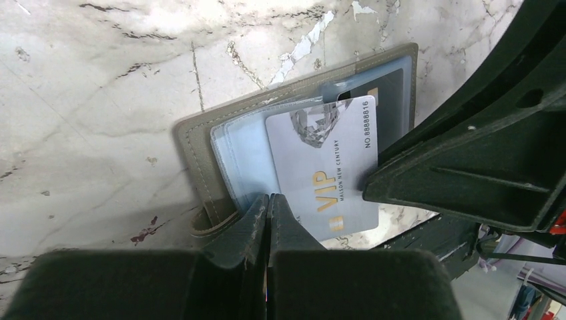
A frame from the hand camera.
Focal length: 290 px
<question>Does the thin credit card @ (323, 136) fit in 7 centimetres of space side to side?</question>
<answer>yes</answer>
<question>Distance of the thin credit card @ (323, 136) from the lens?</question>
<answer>Roughly 14.1 centimetres.</answer>
